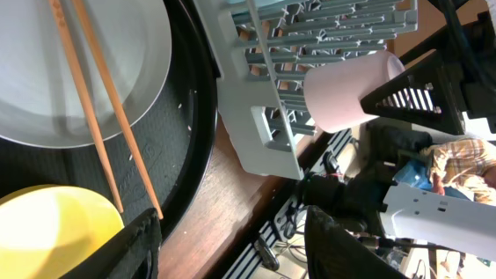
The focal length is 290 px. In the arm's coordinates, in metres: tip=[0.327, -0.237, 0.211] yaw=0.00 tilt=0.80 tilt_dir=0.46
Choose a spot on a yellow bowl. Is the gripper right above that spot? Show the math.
Yellow bowl: at (39, 231)
Spot straight below the gripper: (70, 134)
Error right in the picture ~ -0.028 m
Error up in the picture ~ -0.085 m
Picture right, in the arm's axes = (cos(yaw), sin(yaw)) = (cos(0.00), sin(0.00)) = (1.000, 0.000)
Picture up, in the arm's axes = (-sin(yaw), cos(yaw)) = (0.000, 1.000)
Move = error right * picture right + error up * picture up = -0.028 * (1.000, 0.000) + (-0.085) * (0.000, 1.000) = (-0.028, -0.085) m
New position = tip + move = (0.327, -0.237) + (-0.028, -0.085) = (0.299, -0.322) m
Distance to move = sqrt((-0.028)**2 + (-0.085)**2) = 0.089 m
Lined up (within 0.02 m)? 0.089 >= 0.02, so no
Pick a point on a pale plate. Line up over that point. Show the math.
Pale plate: at (16, 99)
Spot straight below the gripper: (70, 134)
Error right in the picture ~ -0.036 m
Error up in the picture ~ 0.032 m
Picture right, in the arm's axes = (cos(yaw), sin(yaw)) = (cos(0.00), sin(0.00)) = (1.000, 0.000)
Picture up, in the arm's axes = (-sin(yaw), cos(yaw)) = (0.000, 1.000)
Move = error right * picture right + error up * picture up = -0.036 * (1.000, 0.000) + 0.032 * (0.000, 1.000) = (-0.036, 0.032) m
New position = tip + move = (0.327, -0.237) + (-0.036, 0.032) = (0.291, -0.205) m
Distance to move = sqrt((-0.036)**2 + 0.032**2) = 0.048 m
Lined up before moving (within 0.02 m)? 0.048 >= 0.02, so no
